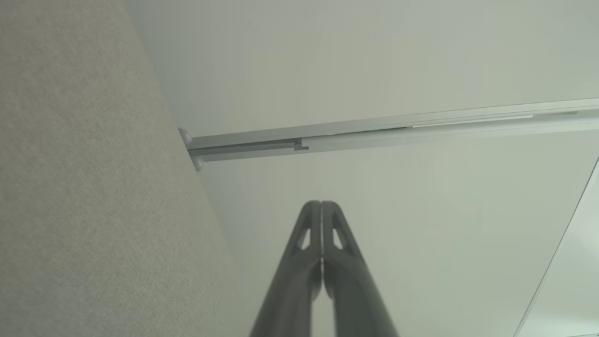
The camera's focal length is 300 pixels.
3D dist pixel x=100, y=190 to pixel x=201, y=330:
21 cm
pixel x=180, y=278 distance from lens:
31 cm
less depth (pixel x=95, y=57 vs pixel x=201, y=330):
pixel x=95, y=57
